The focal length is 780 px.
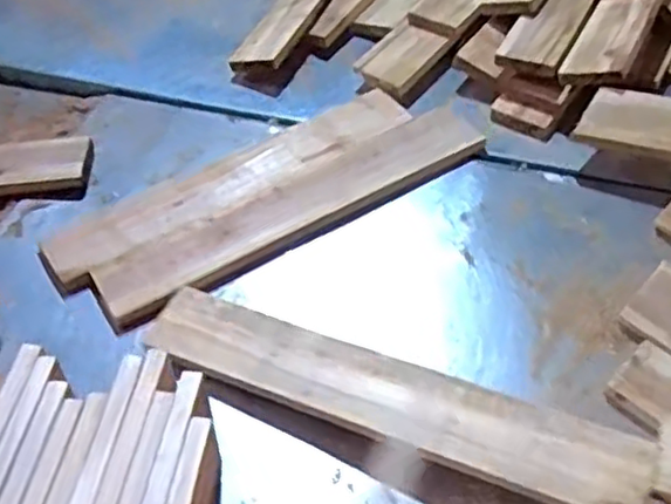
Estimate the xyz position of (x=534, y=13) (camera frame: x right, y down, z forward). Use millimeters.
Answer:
(268, -321, 1038)

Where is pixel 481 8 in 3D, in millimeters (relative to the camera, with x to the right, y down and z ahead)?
(205, -340, 1081)

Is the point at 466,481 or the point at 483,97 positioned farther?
the point at 483,97

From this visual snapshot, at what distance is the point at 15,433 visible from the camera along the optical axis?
2.120 ft

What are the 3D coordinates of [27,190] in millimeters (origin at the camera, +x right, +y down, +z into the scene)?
(-369, -74, 940)

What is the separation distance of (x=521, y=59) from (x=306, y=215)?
1.140ft

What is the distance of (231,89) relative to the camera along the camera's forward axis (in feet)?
3.517

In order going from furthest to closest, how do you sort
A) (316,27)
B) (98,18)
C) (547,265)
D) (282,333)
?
(98,18), (316,27), (547,265), (282,333)

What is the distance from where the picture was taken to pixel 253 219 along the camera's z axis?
34.31 inches

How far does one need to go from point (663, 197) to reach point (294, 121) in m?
0.469

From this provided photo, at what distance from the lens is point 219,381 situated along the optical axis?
2.413 feet

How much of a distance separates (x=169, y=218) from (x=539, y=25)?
54.6 centimetres

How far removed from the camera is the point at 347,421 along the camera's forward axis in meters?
0.698

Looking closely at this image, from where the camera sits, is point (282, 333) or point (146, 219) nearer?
point (282, 333)

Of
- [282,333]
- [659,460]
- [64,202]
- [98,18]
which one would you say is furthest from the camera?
[98,18]

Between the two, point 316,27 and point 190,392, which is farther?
point 316,27

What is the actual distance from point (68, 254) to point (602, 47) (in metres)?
0.684

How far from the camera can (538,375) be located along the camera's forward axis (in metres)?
0.757

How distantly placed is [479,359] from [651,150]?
0.350m

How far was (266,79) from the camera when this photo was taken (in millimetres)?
1068

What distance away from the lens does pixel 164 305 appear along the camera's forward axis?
2.661ft

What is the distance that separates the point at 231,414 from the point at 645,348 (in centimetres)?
40.9

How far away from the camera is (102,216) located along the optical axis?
0.897 meters
